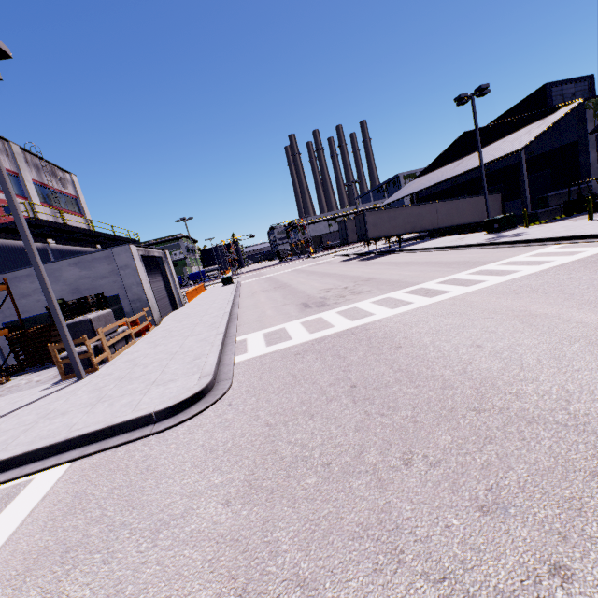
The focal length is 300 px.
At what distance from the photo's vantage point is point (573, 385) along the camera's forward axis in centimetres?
398

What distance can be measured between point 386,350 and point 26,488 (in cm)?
682

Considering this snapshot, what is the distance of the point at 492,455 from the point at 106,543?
4363mm

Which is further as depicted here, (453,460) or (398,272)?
(398,272)

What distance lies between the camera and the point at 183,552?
118 inches

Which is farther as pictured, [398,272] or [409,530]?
[398,272]

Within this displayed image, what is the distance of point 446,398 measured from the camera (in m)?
4.38

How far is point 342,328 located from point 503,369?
4.70 m

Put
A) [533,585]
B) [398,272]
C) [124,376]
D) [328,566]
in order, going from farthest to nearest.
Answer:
1. [398,272]
2. [124,376]
3. [328,566]
4. [533,585]

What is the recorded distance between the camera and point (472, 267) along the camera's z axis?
512 inches

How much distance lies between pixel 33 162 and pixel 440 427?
33488mm

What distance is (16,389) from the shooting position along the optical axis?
11.4m

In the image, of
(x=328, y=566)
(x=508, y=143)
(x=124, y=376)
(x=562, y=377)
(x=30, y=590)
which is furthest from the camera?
(x=508, y=143)

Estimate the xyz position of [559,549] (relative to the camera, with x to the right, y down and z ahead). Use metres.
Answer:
(1.94, 1.87, 2.23)

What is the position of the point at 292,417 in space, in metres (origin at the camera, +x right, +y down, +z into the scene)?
(-0.10, 1.94, 4.91)

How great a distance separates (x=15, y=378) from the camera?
1339 cm

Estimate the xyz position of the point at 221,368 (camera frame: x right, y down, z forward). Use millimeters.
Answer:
(-2047, 1849, 7941)

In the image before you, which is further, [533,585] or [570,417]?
[570,417]

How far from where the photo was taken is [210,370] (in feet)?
24.1

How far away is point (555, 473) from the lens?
283cm

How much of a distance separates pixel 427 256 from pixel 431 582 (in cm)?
2021

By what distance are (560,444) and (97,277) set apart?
1976 centimetres

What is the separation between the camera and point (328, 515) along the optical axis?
2.99m
